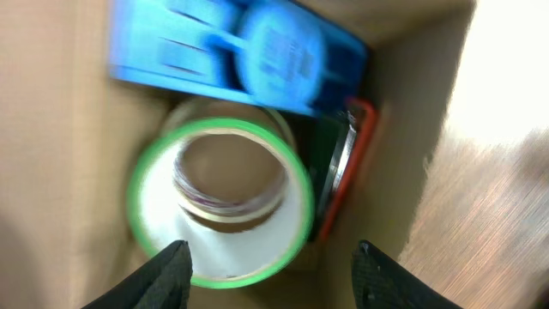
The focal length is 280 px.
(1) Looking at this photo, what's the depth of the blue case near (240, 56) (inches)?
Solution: I'd say 4.9 inches.
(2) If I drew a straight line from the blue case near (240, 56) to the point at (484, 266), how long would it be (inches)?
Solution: Just about 10.7 inches.
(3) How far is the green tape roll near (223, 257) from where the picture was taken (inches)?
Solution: Close to 6.4 inches.
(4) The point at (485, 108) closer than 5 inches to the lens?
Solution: no
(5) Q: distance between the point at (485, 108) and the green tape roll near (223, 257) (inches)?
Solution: Just about 8.7 inches.
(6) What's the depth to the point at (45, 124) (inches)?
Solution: Roughly 4.0 inches from the viewpoint.
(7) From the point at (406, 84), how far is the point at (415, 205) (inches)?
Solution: 2.4 inches or so.
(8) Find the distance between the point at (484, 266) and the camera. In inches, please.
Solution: 9.5 inches from the camera.
